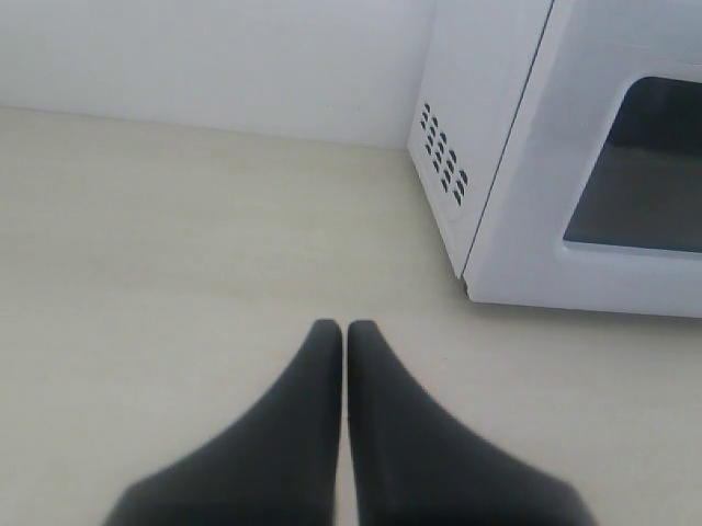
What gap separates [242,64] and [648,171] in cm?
43.7

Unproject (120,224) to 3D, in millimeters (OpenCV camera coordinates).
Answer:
(-202, -13, 480)

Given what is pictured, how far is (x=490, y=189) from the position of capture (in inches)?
15.61

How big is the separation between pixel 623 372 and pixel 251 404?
0.27 metres

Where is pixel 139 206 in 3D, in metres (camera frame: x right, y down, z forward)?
(-0.196, -0.030, 0.508)

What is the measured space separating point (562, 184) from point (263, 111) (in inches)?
15.56

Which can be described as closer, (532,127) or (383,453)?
(383,453)

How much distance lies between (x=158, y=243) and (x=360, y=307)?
182 millimetres

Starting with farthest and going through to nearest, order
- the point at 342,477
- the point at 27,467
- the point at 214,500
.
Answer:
the point at 27,467 → the point at 342,477 → the point at 214,500

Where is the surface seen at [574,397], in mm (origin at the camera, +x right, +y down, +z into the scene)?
(155, 109, 374)

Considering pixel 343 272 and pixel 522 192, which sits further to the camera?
pixel 343 272

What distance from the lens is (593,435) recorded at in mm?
348

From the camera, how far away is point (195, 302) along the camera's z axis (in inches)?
15.96

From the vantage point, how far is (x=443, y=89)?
0.53 meters

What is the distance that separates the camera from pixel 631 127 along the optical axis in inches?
13.53

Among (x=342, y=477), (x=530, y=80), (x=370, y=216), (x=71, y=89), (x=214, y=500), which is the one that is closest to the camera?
(x=214, y=500)

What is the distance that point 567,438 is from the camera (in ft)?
1.12

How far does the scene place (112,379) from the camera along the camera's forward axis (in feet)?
1.10

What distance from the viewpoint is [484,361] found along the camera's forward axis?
1.283 ft

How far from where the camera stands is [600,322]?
1.469ft

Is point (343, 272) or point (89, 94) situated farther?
point (89, 94)

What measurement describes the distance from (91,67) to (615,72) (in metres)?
0.54

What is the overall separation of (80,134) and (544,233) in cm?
51.7
